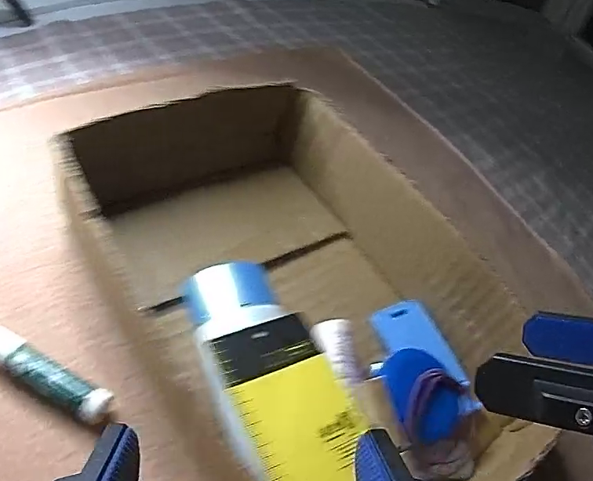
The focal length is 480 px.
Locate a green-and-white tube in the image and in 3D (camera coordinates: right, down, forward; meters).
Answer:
[45, 374], at (-0.114, 0.059, 0.192)

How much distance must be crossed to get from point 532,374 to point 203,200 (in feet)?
0.735

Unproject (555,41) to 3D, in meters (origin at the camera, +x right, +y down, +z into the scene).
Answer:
(0.710, -0.563, 1.104)

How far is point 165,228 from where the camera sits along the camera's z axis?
277mm

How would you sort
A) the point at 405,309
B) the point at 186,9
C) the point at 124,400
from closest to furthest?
the point at 124,400 < the point at 405,309 < the point at 186,9

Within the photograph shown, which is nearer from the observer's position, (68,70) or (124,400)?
(124,400)

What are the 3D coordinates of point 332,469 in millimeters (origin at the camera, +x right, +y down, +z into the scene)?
(17, 93, 182)

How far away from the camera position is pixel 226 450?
0.501ft

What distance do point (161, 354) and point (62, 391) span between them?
61mm

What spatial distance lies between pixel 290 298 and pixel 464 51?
607mm

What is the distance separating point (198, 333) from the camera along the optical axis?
22.1cm

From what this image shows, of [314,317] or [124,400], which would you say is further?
[314,317]

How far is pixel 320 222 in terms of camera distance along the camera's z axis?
1.037 ft

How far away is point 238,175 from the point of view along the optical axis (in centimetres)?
32.5

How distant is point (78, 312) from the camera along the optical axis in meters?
0.233

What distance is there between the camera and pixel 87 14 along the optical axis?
456 mm

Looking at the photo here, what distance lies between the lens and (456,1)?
914 mm

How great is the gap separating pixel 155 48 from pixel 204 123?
0.204 m
